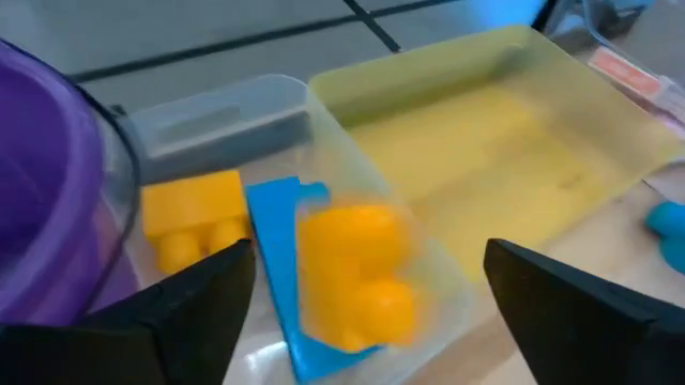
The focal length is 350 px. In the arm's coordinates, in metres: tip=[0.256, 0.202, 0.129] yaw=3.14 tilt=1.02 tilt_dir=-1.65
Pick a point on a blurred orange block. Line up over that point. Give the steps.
Blurred orange block: at (353, 275)
Where the gripper would land: (350, 324)
Error right in the image ≈ 0.001 m
Error up in the image ≈ 0.022 m
Image right, in the arm's axes = (cos(yaw), sin(yaw)) = (cos(3.14), sin(3.14)) = (-1.000, 0.002)
Image up, in the arm's axes = (-sin(yaw), cos(yaw)) = (-0.002, -1.000)
Move = error right × image right + error up × image up = 0.001 × (-1.000, 0.002) + 0.022 × (-0.002, -1.000) = (-0.001, -0.022) m
New position = tip + move = (0.256, 0.202) + (-0.001, -0.022) = (0.255, 0.180) m
Distance to move = √((-0.001)² + (-0.022)²) = 0.022 m
Already lined up (within 0.02 m)? 0.022 ≥ 0.02, so no
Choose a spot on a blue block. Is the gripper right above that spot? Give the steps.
Blue block: at (281, 231)
Where the gripper would land: (350, 324)
Error right in the image ≈ -0.040 m
Error up in the image ≈ 0.066 m
Image right, in the arm's axes = (cos(yaw), sin(yaw)) = (cos(3.14), sin(3.14)) = (-1.000, 0.002)
Image up, in the arm's axes = (-sin(yaw), cos(yaw)) = (-0.002, -1.000)
Move = error right × image right + error up × image up = -0.040 × (-1.000, 0.002) + 0.066 × (-0.002, -1.000) = (0.040, -0.066) m
New position = tip + move = (0.256, 0.202) + (0.040, -0.066) = (0.296, 0.136) m
Distance to move = √(0.040² + (-0.066)²) = 0.077 m
Lined up (within 0.02 m)? 0.077 ≥ 0.02, so no
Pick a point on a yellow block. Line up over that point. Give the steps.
Yellow block: at (193, 214)
Where the gripper would land: (350, 324)
Error right in the image ≈ -0.095 m
Error up in the image ≈ 0.073 m
Image right, in the arm's axes = (cos(yaw), sin(yaw)) = (cos(3.14), sin(3.14)) = (-1.000, 0.002)
Image up, in the arm's axes = (-sin(yaw), cos(yaw)) = (-0.002, -1.000)
Move = error right × image right + error up × image up = -0.095 × (-1.000, 0.002) + 0.073 × (-0.002, -1.000) = (0.095, -0.073) m
New position = tip + move = (0.256, 0.202) + (0.095, -0.073) = (0.351, 0.129) m
Distance to move = √(0.095² + (-0.073)²) = 0.120 m
Already lined up (within 0.02 m)? 0.120 ≥ 0.02, so no
